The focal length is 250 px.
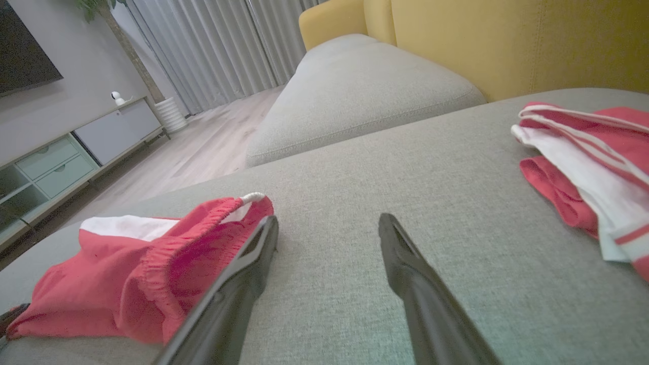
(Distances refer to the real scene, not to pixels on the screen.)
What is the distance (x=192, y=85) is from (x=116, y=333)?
399.8 centimetres

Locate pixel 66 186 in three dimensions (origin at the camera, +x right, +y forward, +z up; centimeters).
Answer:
(-181.4, 168.1, 11.4)

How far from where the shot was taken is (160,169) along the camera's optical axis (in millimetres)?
1933

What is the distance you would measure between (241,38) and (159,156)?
6.160ft

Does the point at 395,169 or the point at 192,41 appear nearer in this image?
the point at 395,169

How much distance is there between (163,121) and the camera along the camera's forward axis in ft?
9.15

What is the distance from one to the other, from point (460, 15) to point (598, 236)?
24.89 inches

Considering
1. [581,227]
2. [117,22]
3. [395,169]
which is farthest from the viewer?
[117,22]

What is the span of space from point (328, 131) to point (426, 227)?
0.39 m

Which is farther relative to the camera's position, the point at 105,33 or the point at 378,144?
the point at 105,33

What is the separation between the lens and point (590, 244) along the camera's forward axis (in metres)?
0.14

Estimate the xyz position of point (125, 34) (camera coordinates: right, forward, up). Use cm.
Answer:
(-221.6, 265.4, 187.8)

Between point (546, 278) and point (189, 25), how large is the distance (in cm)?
402.9

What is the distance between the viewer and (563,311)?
0.12 meters

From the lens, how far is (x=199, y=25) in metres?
2.98

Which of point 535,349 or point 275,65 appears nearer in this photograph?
point 535,349

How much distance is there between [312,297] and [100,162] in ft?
8.30

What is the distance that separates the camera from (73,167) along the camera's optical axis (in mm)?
1738

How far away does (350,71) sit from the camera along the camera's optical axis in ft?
2.57

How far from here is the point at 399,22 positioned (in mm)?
1147

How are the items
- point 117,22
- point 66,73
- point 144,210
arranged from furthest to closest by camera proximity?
point 117,22 → point 66,73 → point 144,210

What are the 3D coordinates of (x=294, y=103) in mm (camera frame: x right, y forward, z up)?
(-83, 682, 272)

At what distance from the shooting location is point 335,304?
0.510 feet
